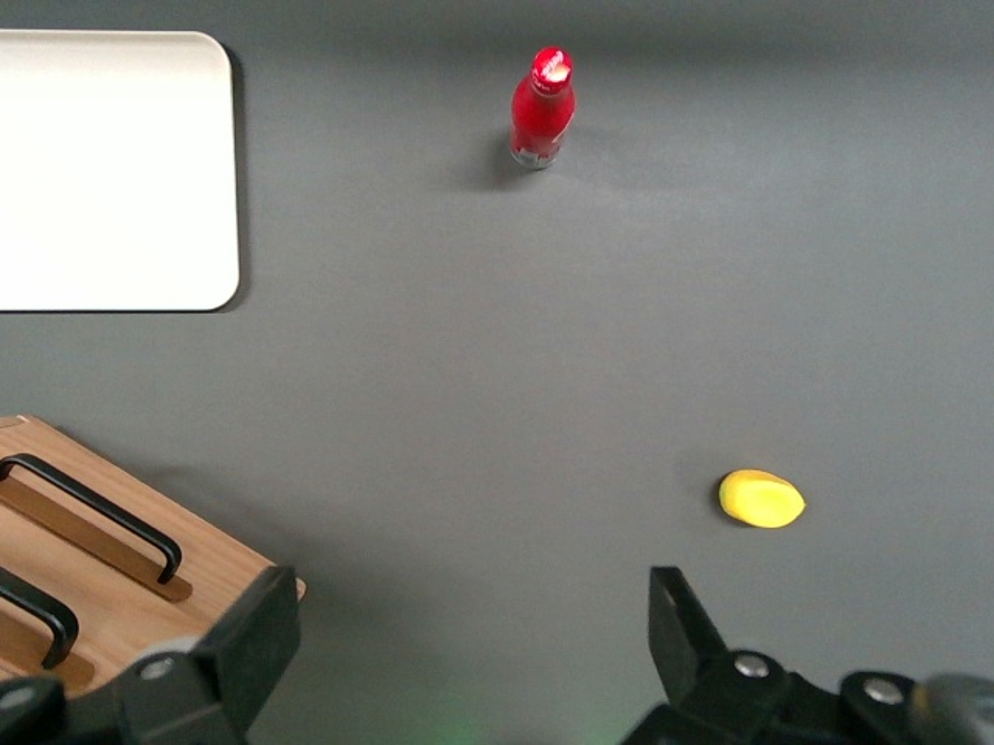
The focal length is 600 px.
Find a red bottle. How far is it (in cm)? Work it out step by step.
Pixel: (544, 104)
Edges: (511, 107), (573, 107)
Size in the image = 573 - 511 = 62 px
Actual size ~ 5.2 cm
Distance from the camera = focal length * actual size / size in the image = 600 * 5.2 / 62 = 50.3 cm
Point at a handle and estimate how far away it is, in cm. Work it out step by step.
Pixel: (22, 593)
Edges: (22, 579), (67, 655)
Size in the image = sqrt((67 - 22)**2 + (655 - 579)**2) = 88 px
Actual size ~ 5.4 cm
Distance from the camera = focal length * actual size / size in the image = 600 * 5.4 / 88 = 36.8 cm
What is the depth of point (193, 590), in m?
0.507
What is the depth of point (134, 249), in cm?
60.1
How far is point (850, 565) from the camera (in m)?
0.654
